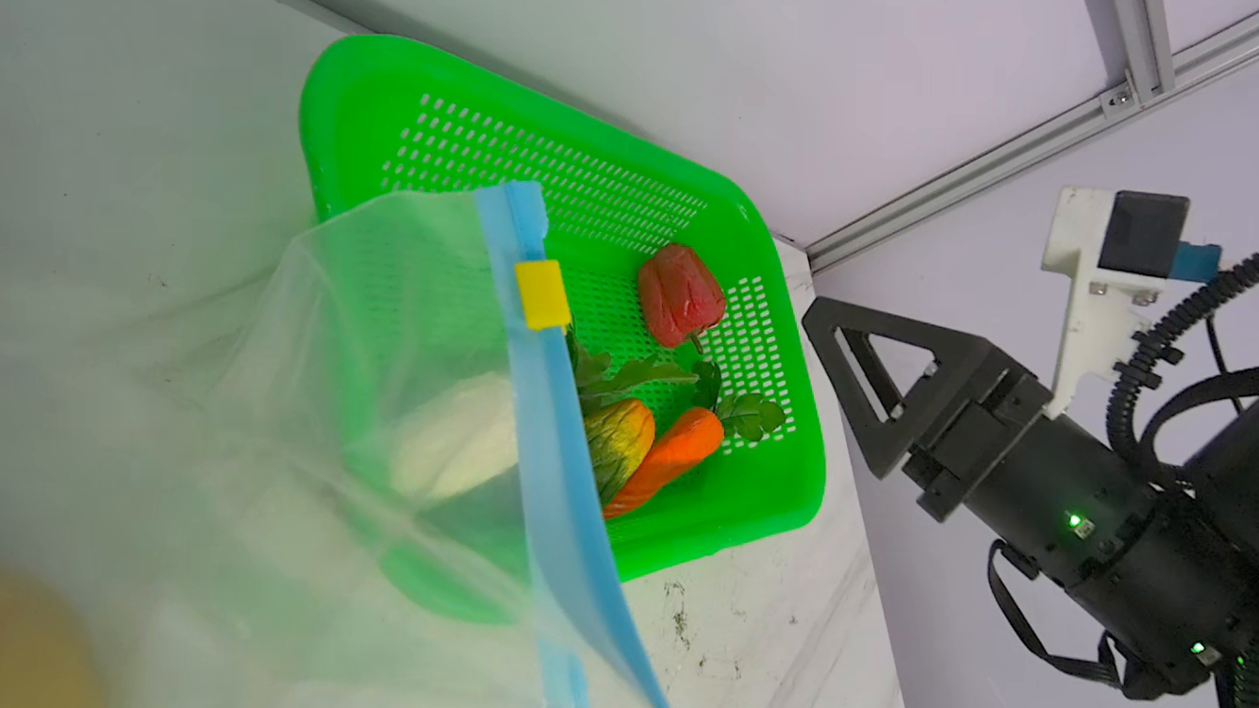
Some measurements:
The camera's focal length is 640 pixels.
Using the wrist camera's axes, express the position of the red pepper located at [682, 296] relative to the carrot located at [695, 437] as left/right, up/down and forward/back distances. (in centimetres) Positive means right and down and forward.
(-1.0, -10.5, 2.4)
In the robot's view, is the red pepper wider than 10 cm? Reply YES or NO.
NO.
